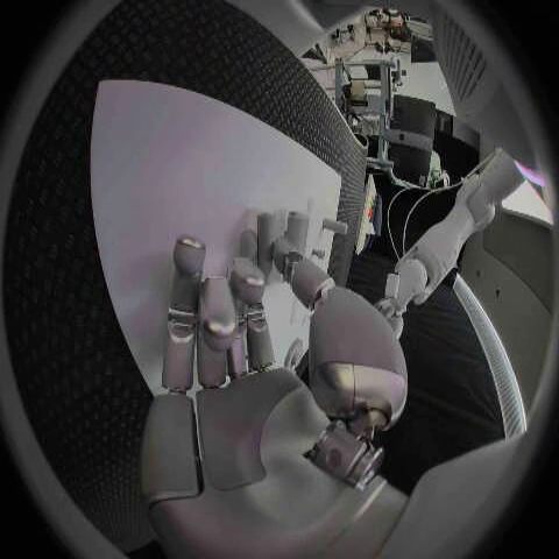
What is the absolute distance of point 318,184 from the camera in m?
0.223

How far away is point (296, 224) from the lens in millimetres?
152

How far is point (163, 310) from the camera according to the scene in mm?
93

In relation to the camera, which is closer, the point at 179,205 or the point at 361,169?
the point at 179,205

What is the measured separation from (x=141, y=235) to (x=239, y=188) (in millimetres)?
79

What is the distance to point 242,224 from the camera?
13.2cm

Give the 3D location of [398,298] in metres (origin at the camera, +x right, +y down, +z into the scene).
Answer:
(0.333, 0.044, 0.342)

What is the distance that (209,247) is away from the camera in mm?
112

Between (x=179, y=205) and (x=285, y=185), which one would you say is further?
(x=285, y=185)

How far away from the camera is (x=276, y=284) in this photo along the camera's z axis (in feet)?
0.656

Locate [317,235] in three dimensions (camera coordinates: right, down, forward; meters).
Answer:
(0.072, -0.058, 0.256)

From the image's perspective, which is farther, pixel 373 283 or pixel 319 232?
pixel 373 283

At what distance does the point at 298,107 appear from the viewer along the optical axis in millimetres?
145

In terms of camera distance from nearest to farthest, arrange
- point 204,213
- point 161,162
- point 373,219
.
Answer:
point 161,162, point 204,213, point 373,219

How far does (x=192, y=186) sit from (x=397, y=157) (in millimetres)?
1356

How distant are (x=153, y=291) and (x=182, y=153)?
0.243 ft

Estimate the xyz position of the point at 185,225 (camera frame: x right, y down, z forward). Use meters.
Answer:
(-0.060, -0.029, 0.093)

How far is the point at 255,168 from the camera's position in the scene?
12.5cm

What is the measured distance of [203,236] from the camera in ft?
0.347

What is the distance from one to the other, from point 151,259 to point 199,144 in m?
0.067

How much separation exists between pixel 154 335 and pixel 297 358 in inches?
11.11

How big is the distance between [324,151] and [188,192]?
229 millimetres

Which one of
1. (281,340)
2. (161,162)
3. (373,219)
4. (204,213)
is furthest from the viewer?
(373,219)
